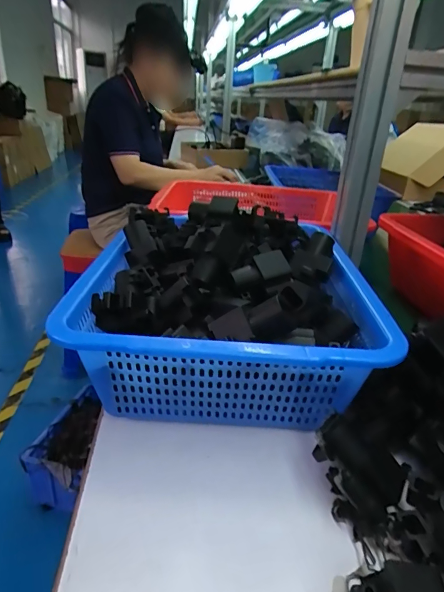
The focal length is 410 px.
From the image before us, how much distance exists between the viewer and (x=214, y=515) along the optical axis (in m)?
0.320

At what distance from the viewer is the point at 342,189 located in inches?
22.50

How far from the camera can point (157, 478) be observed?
35.0cm

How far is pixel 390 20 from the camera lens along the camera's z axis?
0.473 meters

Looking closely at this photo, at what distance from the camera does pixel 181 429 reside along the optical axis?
39.9 cm

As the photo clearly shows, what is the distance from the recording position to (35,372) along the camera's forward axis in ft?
5.385

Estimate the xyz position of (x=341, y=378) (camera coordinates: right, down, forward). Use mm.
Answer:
(102, 71, 350)

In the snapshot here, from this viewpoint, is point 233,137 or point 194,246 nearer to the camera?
point 194,246

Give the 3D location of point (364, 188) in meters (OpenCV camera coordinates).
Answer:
(0.196, -0.148, 0.563)

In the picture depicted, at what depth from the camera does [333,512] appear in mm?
325

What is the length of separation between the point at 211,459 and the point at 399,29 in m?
0.523

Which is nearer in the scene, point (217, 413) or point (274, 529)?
point (274, 529)

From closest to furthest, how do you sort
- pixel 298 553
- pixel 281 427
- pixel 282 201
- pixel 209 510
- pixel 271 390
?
pixel 298 553
pixel 209 510
pixel 271 390
pixel 281 427
pixel 282 201

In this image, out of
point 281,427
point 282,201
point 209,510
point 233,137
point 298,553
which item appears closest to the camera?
point 298,553

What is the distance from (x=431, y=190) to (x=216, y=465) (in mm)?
1454

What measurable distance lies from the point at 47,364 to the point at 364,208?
1.516 meters

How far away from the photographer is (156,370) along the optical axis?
1.146 ft

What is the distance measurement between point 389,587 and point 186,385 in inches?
7.85

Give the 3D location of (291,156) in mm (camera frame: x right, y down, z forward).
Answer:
(292, -588, 1725)

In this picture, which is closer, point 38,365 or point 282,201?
point 282,201

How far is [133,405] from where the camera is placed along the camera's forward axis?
1.258 feet

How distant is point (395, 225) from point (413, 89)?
239 mm

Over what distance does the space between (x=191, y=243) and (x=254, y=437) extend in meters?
0.228
